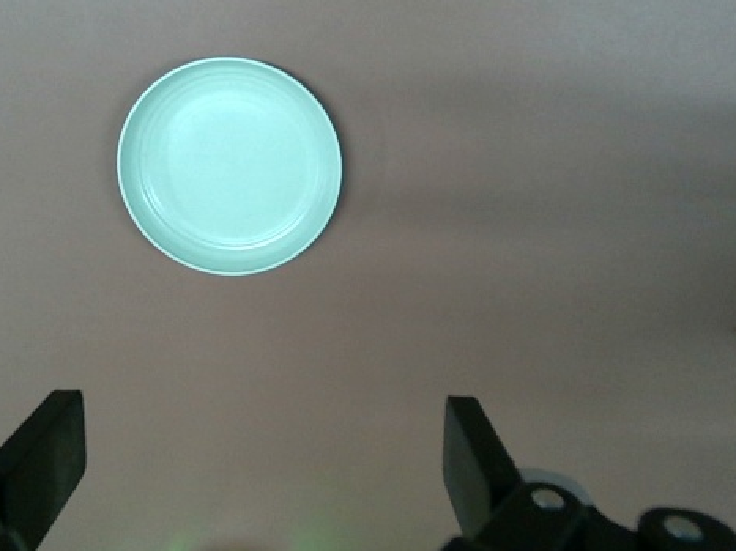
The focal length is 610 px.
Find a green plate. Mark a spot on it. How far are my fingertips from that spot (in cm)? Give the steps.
Where the fingertips would meet: at (265, 426), depth ≈ 16.4 cm
Green plate: at (229, 166), depth ≈ 56.2 cm
Forward = object depth − fingertip depth = 56.2 − 16.4 = 39.8 cm
Right of the fingertips ≈ -5.8 cm
Down from the fingertips ≈ -9.0 cm
Straight-line distance = √(forward² + right² + down²) = √(39.8² + (-5.8)² + (-9.0)²) = 41.2 cm
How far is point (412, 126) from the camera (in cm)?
55.8
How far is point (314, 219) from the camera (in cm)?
56.1
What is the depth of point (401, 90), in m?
0.55
